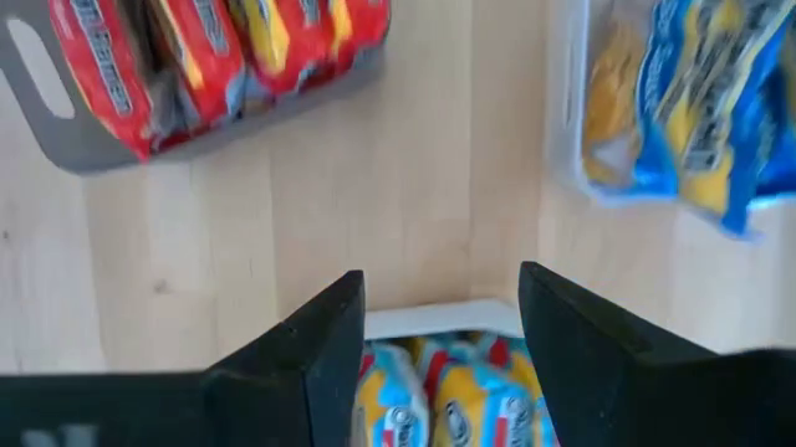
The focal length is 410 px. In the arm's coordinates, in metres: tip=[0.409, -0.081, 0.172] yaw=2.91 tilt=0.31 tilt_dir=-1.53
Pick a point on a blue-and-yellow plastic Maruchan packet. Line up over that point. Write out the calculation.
Blue-and-yellow plastic Maruchan packet: pixel (479, 402)
Where the gripper would land: (435, 237)
Error right in the image ≈ 0.020 m
Error up in the image ≈ -0.065 m
Image right, in the arm's axes = (cos(yaw), sin(yaw)) = (cos(2.91), sin(2.91)) = (-0.973, 0.230)
Image up, in the arm's axes = (-sin(yaw), cos(yaw)) = (-0.230, -0.973)
Move = error right × image right + error up × image up = 0.020 × (-0.973, 0.230) + (-0.065) × (-0.230, -0.973) = (-0.005, 0.068) m
Goal = tip + move = (0.409, -0.081) + (-0.005, 0.068) = (0.404, -0.013) m
Distance to move = √((-0.005)² + 0.068²) = 0.068 m
Lined up before moving (within 0.02 m)? 0.068 ≥ 0.02, so no
